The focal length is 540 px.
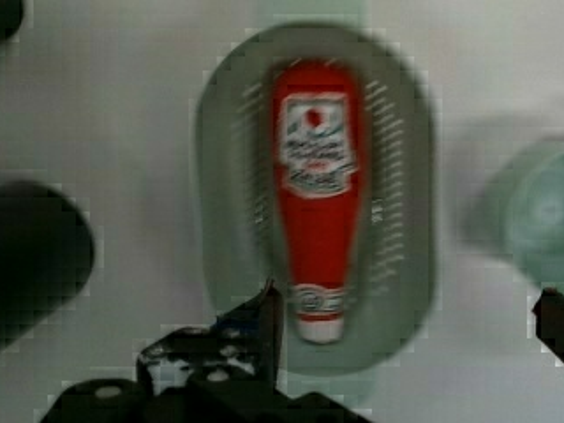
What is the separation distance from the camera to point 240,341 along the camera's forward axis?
0.121 meters

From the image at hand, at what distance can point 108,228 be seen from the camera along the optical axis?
383mm

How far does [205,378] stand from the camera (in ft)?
0.338

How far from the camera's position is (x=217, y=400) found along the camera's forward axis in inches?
3.73

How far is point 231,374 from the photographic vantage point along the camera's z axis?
104mm

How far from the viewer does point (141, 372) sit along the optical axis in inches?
4.28

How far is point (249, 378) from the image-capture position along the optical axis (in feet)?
0.338
